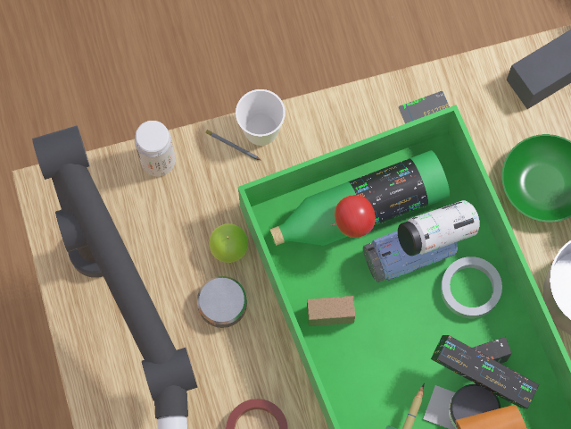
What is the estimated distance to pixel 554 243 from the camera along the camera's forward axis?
2.834m

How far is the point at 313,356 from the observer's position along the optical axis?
2.778 meters

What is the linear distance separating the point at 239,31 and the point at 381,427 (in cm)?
141.4

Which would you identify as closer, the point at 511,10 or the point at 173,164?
the point at 173,164

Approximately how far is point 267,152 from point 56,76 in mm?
1118

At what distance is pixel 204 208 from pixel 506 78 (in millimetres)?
590

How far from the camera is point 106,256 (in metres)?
2.611

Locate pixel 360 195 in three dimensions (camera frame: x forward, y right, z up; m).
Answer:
(2.764, 0.128, 0.033)

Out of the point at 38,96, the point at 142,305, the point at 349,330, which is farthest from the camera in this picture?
the point at 38,96

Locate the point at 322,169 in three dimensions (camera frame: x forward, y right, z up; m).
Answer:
(2.803, 0.064, 0.078)

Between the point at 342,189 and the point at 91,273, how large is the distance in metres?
0.454

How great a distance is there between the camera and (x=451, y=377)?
108.92 inches

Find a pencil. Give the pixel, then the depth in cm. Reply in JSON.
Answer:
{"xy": [232, 145], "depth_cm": 287.8}

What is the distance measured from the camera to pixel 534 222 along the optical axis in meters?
2.844

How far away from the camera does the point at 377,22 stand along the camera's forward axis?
3.886 m

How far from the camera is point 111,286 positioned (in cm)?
262.1

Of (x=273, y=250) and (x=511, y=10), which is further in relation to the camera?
(x=511, y=10)

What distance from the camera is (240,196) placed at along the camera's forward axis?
275.8 cm
